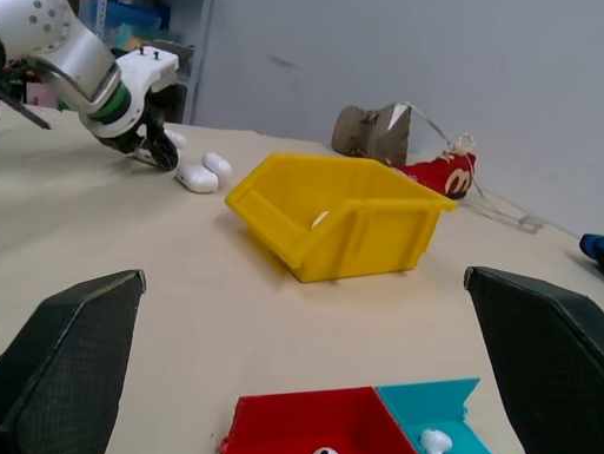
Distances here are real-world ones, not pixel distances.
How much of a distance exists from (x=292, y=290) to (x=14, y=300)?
19.9cm

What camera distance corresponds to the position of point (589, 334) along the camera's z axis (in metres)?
0.067

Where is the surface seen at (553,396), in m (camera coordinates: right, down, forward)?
(0.039, 0.027, 0.072)

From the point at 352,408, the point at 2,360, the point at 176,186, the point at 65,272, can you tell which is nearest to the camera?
the point at 2,360

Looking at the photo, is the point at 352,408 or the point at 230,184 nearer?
the point at 352,408

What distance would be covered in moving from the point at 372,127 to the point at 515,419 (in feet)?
2.456

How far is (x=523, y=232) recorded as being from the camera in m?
0.702

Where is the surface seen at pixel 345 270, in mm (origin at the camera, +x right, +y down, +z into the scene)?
(38, 39, 404)

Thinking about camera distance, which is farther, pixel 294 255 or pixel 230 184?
pixel 230 184

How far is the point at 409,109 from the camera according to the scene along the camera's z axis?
804 mm

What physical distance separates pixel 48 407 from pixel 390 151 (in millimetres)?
779

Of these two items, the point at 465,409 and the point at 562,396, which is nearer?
the point at 562,396

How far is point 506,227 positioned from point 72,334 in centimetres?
73.2

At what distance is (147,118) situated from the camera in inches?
19.50

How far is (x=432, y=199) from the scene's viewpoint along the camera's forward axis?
421mm

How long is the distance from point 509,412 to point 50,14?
1.387ft

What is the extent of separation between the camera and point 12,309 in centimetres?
26.3

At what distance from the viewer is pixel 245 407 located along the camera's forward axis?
0.203m

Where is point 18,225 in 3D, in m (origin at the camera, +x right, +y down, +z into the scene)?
(-0.224, -0.001, 0.348)

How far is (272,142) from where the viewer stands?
32.87 inches

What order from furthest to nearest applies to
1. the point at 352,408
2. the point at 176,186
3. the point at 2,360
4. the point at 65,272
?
the point at 176,186
the point at 65,272
the point at 352,408
the point at 2,360

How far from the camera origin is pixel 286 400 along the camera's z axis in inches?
8.26

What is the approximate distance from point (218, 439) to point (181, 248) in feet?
0.662
